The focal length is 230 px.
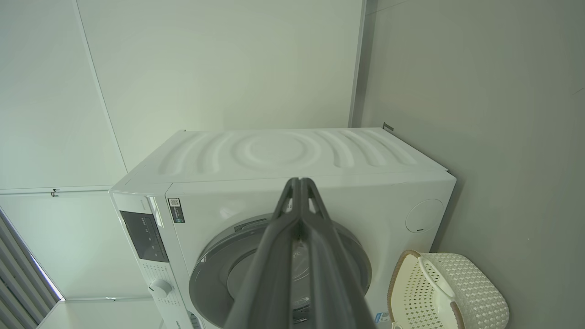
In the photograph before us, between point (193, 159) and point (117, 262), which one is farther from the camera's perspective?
point (117, 262)

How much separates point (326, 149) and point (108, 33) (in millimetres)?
953

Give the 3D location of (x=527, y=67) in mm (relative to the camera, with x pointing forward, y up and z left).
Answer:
(385, 207, -423)

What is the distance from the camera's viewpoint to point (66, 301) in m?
1.356

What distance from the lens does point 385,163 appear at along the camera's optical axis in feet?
1.970

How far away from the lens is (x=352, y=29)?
96.2 cm

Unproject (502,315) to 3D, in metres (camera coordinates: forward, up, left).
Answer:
(0.425, -0.264, -0.415)

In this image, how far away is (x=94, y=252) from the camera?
1230mm

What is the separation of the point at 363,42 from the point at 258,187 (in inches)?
36.50

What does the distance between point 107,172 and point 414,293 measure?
1354mm

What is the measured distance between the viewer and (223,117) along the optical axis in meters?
1.024

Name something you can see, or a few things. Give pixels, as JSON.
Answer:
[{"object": "basket", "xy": [480, 293]}, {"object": "machine", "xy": [274, 155]}]

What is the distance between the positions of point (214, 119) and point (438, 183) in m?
0.901

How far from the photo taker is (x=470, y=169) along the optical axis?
505 mm

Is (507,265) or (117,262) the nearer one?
(507,265)

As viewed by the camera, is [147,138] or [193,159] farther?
[147,138]

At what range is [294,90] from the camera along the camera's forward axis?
1025mm

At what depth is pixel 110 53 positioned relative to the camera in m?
0.863
